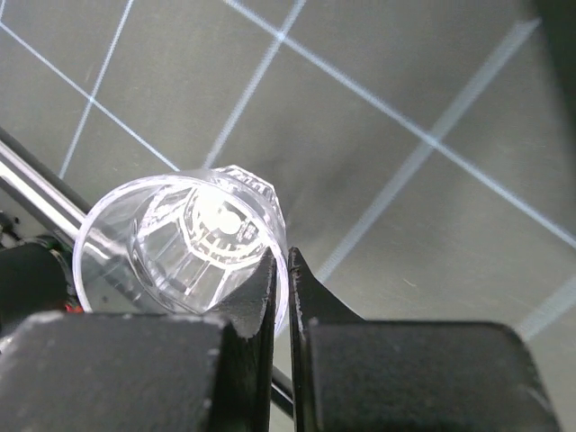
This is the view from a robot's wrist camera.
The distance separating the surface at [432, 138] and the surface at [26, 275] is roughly 0.28 metres.
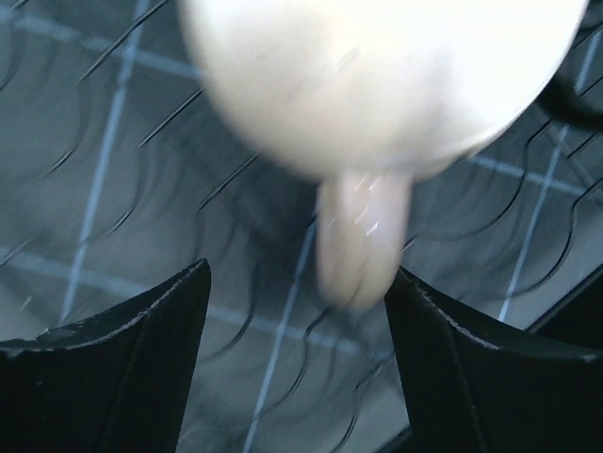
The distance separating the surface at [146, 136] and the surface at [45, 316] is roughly 0.10 metres.
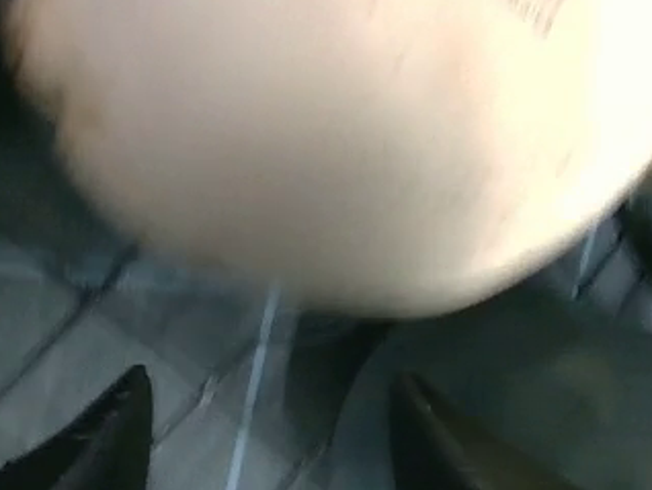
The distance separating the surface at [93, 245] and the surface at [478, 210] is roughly 0.11 metres.
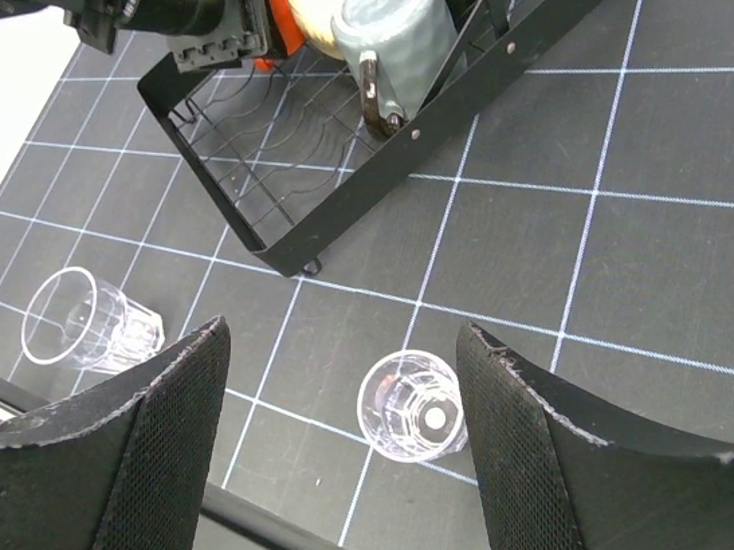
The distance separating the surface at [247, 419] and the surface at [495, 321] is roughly 0.21 metres.
